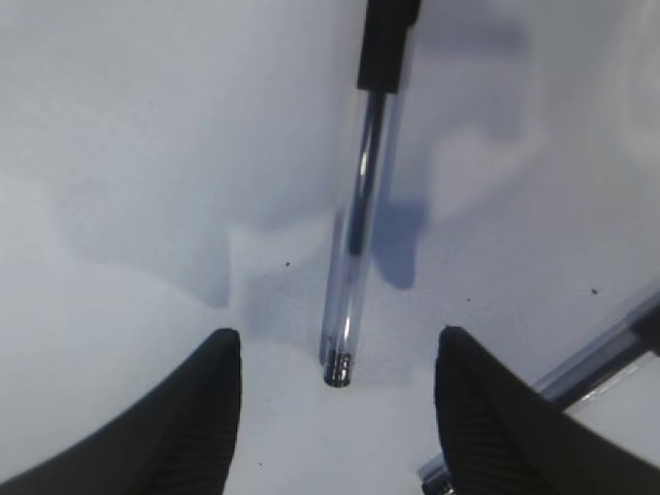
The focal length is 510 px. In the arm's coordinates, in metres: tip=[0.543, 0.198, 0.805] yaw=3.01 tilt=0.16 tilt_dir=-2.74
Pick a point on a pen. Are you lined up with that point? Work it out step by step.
Pen: pixel (390, 18)
Where the gripper would land: (325, 312)
Error right in the picture ≈ 0.014 m
Error up in the picture ≈ 0.078 m
Picture right, in the arm's axes = (cos(yaw), sin(yaw)) = (cos(3.01), sin(3.01)) = (-0.991, 0.131)
Picture up, in the arm's axes = (-sin(yaw), cos(yaw)) = (-0.131, -0.991)
Move = error right × picture right + error up × picture up = 0.014 × (-0.991, 0.131) + 0.078 × (-0.131, -0.991) = (-0.024, -0.075) m
Target = tip + move = (0.543, 0.198) + (-0.024, -0.075) = (0.519, 0.123) m
Distance to move = √((-0.024)² + (-0.075)²) = 0.079 m
Lined up (within 0.02 m)? 0.079 ≥ 0.02, so no
